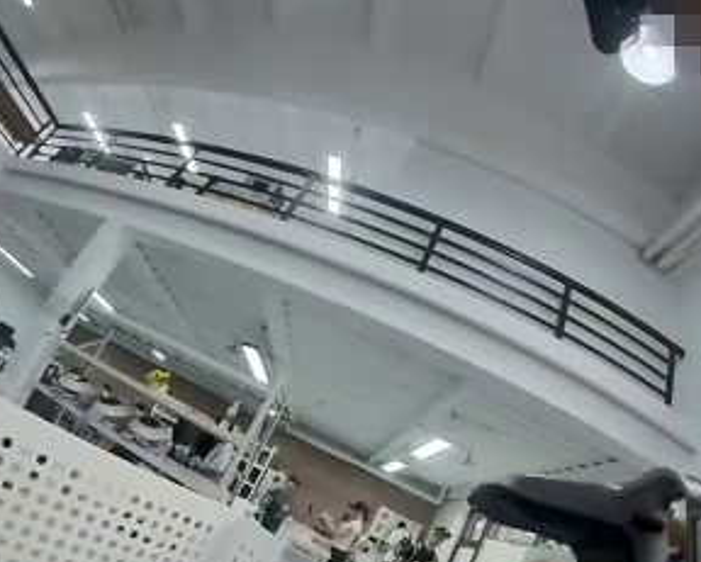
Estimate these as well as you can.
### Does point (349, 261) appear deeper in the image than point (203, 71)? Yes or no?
no

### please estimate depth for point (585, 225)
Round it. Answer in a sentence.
Its depth is about 416 cm.

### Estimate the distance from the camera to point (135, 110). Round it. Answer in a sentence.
It's 549 cm away.

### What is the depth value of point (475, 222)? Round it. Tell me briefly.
428 cm, roughly.

